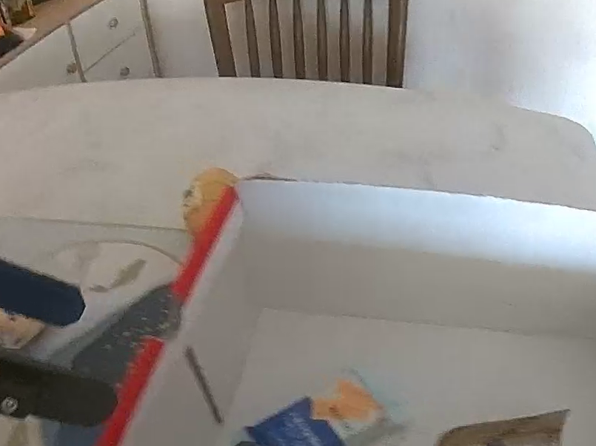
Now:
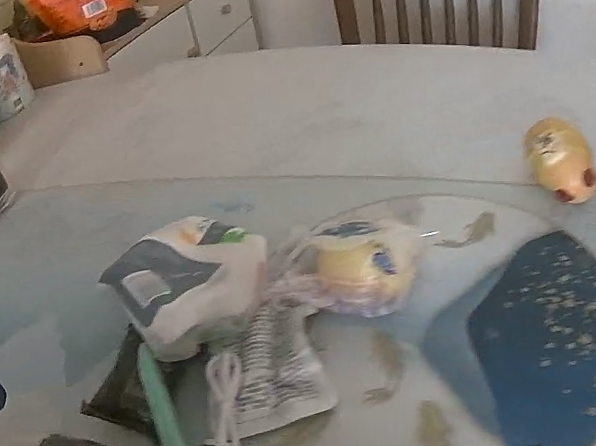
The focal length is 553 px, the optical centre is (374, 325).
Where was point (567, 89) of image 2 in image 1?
[306, 123]
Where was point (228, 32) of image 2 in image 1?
[111, 46]
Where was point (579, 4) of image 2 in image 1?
[455, 16]
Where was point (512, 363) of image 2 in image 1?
hidden
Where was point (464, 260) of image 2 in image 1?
[99, 304]
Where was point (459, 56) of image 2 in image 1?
[232, 90]
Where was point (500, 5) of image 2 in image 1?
[371, 19]
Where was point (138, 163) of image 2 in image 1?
out of view
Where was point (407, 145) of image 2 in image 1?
[123, 190]
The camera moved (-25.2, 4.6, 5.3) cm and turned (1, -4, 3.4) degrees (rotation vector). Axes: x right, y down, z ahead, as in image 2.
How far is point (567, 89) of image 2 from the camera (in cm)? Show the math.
In image 1: (306, 123)
Lens distortion: too large to triangulate
Depth ≈ 52.5 cm
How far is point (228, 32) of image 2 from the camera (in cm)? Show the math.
In image 1: (111, 46)
Lens distortion: too large to triangulate
Depth ≈ 109.9 cm
